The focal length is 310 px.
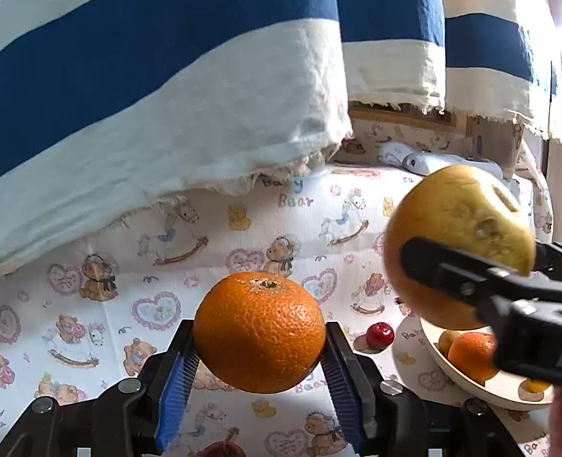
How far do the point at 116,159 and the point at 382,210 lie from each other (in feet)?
0.692

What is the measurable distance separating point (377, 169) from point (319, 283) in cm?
11.6

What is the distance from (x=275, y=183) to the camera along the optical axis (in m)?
0.215

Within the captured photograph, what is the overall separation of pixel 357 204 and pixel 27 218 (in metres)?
0.225

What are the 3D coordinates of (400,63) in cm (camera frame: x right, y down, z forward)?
(8.1, -10.9, 17.0)

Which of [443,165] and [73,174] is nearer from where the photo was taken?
[73,174]

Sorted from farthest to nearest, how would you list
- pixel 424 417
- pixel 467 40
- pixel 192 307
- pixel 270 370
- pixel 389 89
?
pixel 467 40, pixel 192 307, pixel 389 89, pixel 270 370, pixel 424 417

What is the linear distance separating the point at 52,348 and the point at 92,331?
0.040 meters

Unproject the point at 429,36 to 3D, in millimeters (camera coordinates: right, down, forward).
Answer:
(104, -131, 160)

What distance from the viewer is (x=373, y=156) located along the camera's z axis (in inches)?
13.40

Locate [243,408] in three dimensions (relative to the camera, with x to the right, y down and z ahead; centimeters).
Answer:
(-2.5, 12.6, 18.8)

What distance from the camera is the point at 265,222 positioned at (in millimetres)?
214

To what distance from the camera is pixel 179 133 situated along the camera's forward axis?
10.4 cm

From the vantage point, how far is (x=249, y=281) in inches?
4.18

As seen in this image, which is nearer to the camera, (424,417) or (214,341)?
(424,417)

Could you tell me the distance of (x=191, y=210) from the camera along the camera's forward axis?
194 millimetres

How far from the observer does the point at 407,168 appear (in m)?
0.287

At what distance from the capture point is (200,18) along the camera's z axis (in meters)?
0.090

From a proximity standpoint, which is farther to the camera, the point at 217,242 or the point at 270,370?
the point at 217,242

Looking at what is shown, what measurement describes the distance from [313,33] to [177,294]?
0.185m

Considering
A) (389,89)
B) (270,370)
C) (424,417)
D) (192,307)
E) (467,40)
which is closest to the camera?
(424,417)

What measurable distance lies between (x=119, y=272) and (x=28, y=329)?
0.308 feet

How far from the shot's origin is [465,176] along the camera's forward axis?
12.7 centimetres
